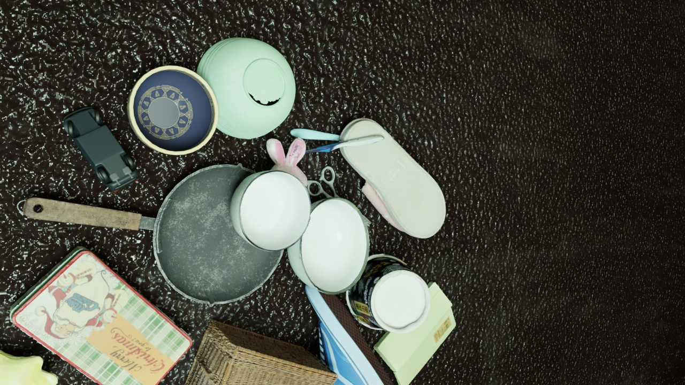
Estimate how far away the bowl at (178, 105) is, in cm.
64.8
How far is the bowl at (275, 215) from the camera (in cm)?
70.3
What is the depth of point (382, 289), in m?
0.79
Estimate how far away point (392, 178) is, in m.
0.86
